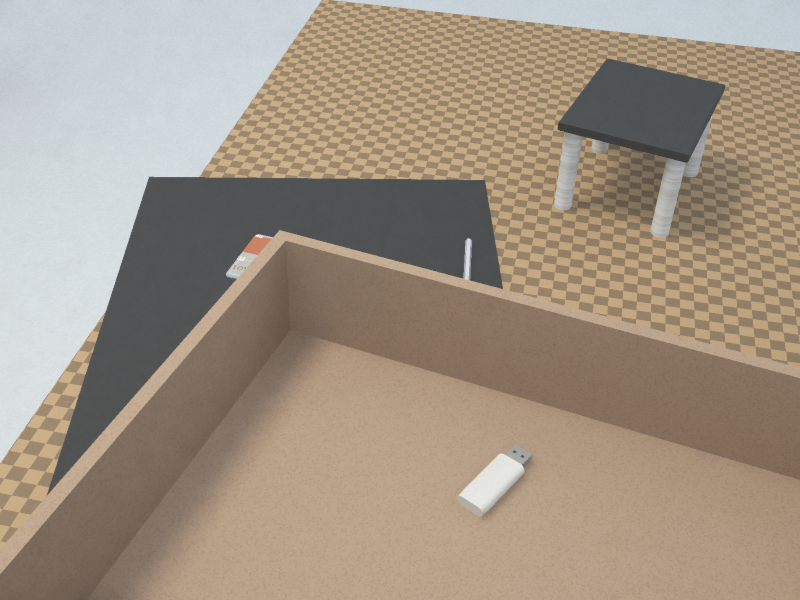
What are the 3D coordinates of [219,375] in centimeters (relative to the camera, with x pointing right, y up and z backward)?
(-10.3, -4.3, -56.6)

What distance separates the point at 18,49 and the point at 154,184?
1.76 m

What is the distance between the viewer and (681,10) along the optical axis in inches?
102.49

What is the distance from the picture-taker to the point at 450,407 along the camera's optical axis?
1.965ft

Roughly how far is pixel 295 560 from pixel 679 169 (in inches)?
15.68

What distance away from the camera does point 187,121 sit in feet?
6.83

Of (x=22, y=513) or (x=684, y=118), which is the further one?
(x=684, y=118)

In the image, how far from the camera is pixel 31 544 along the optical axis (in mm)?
432

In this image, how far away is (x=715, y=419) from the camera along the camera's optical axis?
0.56 meters

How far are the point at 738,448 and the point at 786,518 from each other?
0.05 meters

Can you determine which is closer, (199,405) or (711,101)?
(199,405)

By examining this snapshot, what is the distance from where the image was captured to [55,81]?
7.237 feet

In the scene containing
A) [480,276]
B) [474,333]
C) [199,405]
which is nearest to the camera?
[199,405]

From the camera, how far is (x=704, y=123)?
732 mm

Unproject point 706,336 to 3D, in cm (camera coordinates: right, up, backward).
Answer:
(20.5, -2.4, -66.4)

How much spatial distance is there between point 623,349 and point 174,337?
286 mm

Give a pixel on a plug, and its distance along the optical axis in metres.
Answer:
[494, 480], 0.546 metres

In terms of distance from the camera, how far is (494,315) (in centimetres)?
57.6
